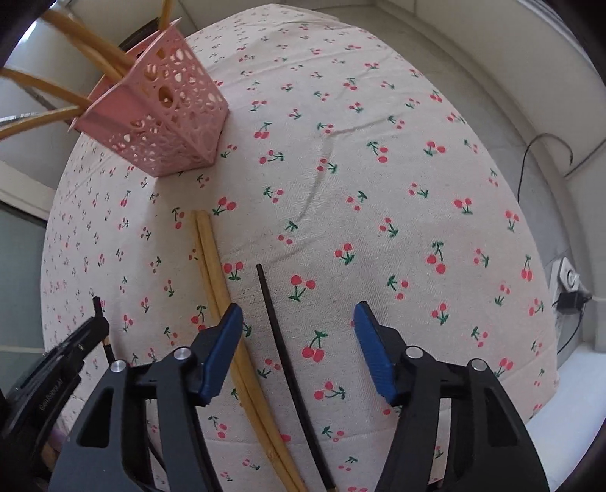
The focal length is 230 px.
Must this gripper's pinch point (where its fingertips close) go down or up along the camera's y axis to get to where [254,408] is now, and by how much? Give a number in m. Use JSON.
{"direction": "down", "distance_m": 0.058}

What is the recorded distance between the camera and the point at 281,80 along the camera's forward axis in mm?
173

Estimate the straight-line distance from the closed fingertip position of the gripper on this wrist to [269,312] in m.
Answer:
0.018

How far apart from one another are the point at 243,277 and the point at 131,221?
5.11 inches

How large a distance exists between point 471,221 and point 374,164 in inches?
2.88

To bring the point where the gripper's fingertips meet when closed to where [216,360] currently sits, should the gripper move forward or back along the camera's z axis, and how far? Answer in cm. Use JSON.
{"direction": "back", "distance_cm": 5.3}

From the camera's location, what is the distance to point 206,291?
0.450 ft

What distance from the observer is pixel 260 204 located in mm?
146

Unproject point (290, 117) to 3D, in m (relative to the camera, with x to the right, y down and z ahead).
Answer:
(-0.006, -0.102, 0.159)

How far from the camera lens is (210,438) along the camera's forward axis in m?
0.117

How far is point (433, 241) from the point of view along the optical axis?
12.0 cm

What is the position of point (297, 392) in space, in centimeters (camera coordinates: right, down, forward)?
(-0.1, 8.1, 11.6)

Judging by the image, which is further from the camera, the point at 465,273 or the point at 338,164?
the point at 338,164

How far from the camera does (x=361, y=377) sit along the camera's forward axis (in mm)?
112

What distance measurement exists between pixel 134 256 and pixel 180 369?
14.2cm

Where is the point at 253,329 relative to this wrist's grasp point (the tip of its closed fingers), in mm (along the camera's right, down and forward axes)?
(-28, 10, 0)

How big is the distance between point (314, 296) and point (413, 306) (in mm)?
56

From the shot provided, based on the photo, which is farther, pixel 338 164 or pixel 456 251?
pixel 338 164

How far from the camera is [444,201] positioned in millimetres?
123

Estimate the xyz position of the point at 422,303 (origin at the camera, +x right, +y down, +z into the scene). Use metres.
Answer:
(0.069, 0.030, 0.114)

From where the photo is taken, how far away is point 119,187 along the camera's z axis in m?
0.187

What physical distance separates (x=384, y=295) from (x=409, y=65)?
21.6 cm

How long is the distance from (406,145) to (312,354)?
14.6 centimetres

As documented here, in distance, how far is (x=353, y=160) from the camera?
14.1cm
